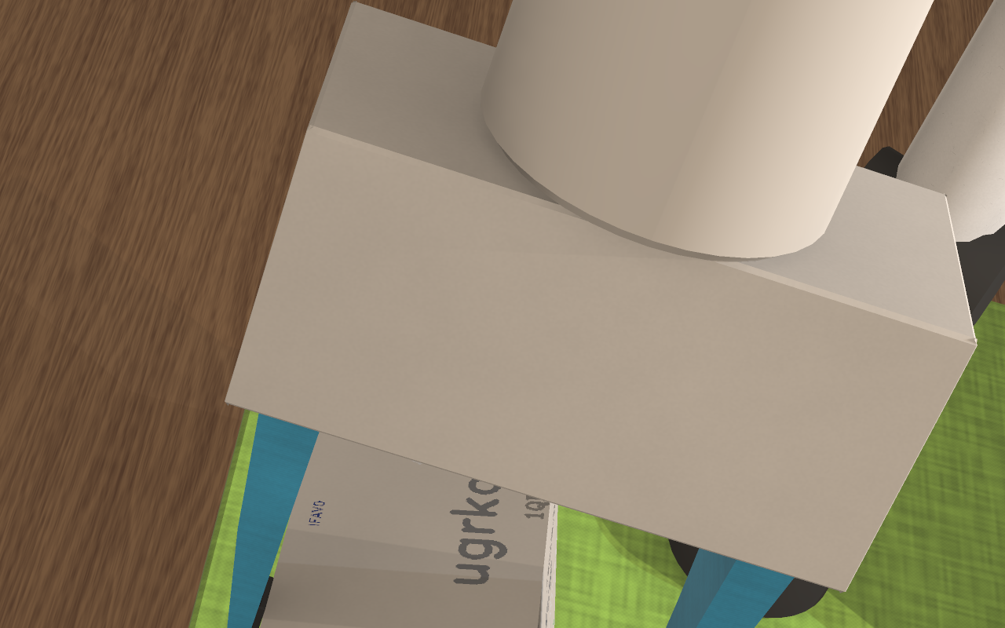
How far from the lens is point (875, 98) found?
361 millimetres

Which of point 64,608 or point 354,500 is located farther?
point 64,608

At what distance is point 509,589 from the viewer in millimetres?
459

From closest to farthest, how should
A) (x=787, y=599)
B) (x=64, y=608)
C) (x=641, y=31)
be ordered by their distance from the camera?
(x=641, y=31) < (x=787, y=599) < (x=64, y=608)

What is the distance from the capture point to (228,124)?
7.945 feet

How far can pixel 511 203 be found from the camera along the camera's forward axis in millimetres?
368

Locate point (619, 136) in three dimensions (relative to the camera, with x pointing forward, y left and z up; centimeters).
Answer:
(35.4, -2.0, 3.0)

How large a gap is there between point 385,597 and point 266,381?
8.3cm

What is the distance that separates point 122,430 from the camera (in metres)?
2.059

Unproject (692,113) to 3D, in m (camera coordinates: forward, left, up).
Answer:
(0.348, -0.031, 0.033)

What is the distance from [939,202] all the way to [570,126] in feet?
0.315

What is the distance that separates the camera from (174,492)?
79.66 inches

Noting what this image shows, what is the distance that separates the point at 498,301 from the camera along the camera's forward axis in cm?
37.8

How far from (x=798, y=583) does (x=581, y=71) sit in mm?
538

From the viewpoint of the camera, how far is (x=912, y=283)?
0.385 metres

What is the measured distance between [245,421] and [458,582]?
1.403ft

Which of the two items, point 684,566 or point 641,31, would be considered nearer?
point 641,31

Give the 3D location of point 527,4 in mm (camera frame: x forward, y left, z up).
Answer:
(366, -4, 54)

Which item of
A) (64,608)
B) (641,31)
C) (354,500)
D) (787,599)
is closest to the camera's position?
(641,31)

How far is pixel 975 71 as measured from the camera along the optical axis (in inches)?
28.59

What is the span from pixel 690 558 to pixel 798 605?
4.9 centimetres

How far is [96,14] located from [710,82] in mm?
2233
